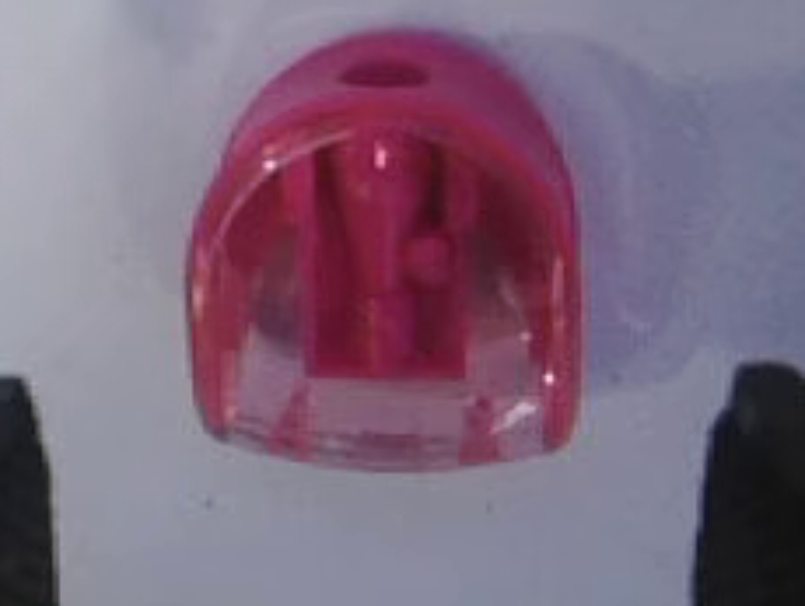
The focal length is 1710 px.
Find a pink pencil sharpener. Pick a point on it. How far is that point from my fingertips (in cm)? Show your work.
Where the fingertips would meet: pixel (364, 419), depth ≈ 12.1 cm
Pink pencil sharpener: pixel (383, 250), depth ≈ 15.5 cm
Forward = object depth - fingertip depth = 15.5 - 12.1 = 3.4 cm
Right of the fingertips ≈ 0.1 cm
Down from the fingertips ≈ -0.8 cm
Straight-line distance = √(forward² + right² + down²) = √(3.4² + 0.1² + (-0.8)²) = 3.5 cm
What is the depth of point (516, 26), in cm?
16.3
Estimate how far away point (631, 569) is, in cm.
18.3
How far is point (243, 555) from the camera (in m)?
0.188
